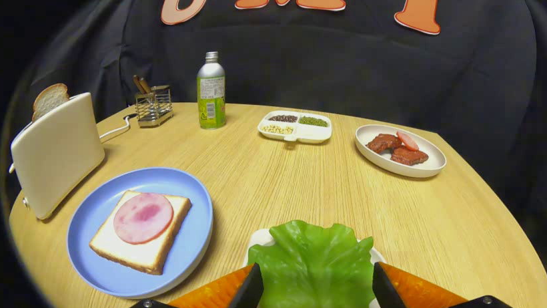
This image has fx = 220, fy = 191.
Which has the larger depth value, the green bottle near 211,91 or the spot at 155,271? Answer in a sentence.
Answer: Between the green bottle near 211,91 and the spot at 155,271, the greater distance from the camera belongs to the green bottle near 211,91.
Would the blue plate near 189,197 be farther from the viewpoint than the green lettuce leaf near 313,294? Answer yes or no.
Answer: yes
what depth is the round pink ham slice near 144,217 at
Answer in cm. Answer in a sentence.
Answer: In camera coordinates, the round pink ham slice near 144,217 has a depth of 20.2 cm.
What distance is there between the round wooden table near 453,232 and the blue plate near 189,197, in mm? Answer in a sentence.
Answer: Between the round wooden table near 453,232 and the blue plate near 189,197, the distance is 361 mm.
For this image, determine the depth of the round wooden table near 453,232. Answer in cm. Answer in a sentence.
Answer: The z-distance from the camera to the round wooden table near 453,232 is 20.5 cm.
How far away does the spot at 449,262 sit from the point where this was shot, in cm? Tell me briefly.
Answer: The depth of the spot at 449,262 is 16.1 cm.
